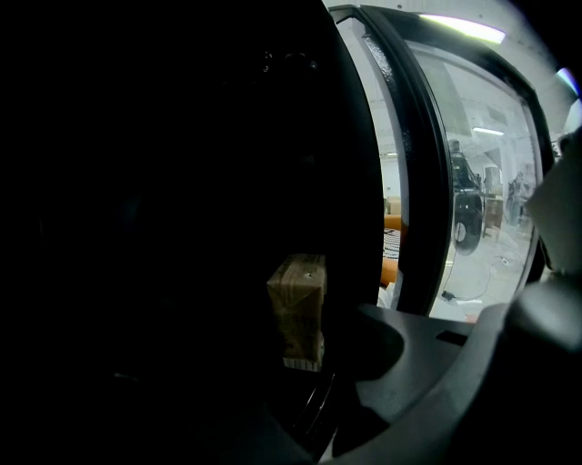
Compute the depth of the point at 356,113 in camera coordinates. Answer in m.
0.087 metres
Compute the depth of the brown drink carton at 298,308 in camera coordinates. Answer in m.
0.072 metres
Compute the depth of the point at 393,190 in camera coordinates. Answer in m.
2.830 metres
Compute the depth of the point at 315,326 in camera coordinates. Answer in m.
0.072 metres
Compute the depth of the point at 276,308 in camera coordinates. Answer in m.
0.074 metres
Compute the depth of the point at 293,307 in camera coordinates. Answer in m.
0.072 metres
